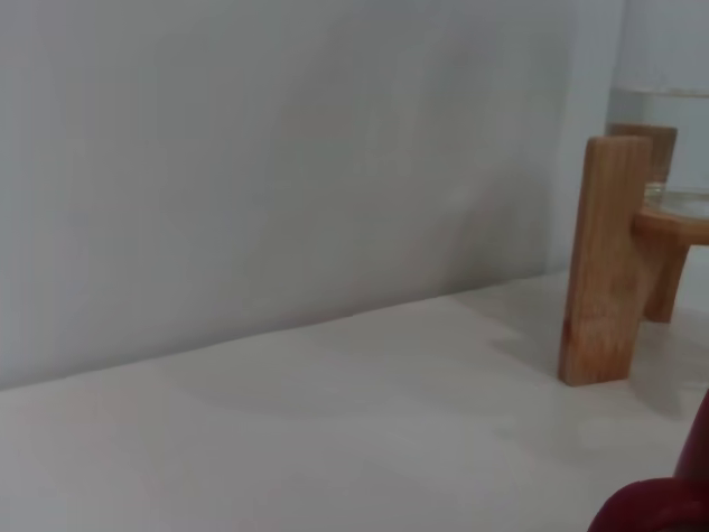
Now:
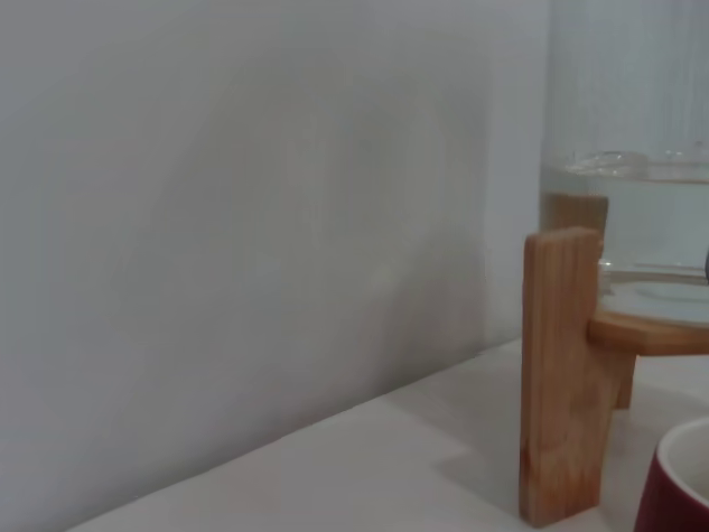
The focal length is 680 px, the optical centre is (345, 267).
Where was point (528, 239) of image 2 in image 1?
[589, 139]
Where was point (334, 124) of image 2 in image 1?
[431, 49]
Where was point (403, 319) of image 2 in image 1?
[474, 233]
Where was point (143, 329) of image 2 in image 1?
[262, 203]
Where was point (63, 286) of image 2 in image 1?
[206, 156]
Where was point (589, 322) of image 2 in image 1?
[635, 215]
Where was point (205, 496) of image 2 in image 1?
[299, 341]
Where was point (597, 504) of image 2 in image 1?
[626, 377]
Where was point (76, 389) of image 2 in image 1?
[208, 241]
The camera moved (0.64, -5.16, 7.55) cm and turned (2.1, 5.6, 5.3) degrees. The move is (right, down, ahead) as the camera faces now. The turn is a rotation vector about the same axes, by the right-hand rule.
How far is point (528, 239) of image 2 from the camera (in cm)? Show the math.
Match in image 1: (589, 139)
Lens distortion: small
Without the rotation = (589, 139) rotated by (-2.1, -5.6, -5.3) degrees = (504, 150)
Shift in y = 150 - 239 = -89 px
Pixels from centre = 150 - 267 = -117 px
Depth = (focal length × move down - pixels from centre × move ahead) / shift = (680 × (-5.16) - (-117) × 7.55) / (-89) = (-3508.8 - (-883.35)) / (-89) = -2625.45 / (-89) = 29.5 cm
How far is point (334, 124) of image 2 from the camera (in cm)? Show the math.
Match in image 1: (431, 49)
Lens distortion: small
Without the rotation = (431, 49) rotated by (-2.1, -5.6, -5.3) degrees = (345, 74)
Shift in y = 74 - 124 = -50 px
Pixels from centre = 74 - 267 = -193 px
Depth = (focal length × move down - pixels from centre × move ahead) / shift = (680 × (-5.16) - (-193) × 7.55) / (-50) = (-3508.8 - (-1457.15)) / (-50) = -2051.65 / (-50) = 41.0 cm
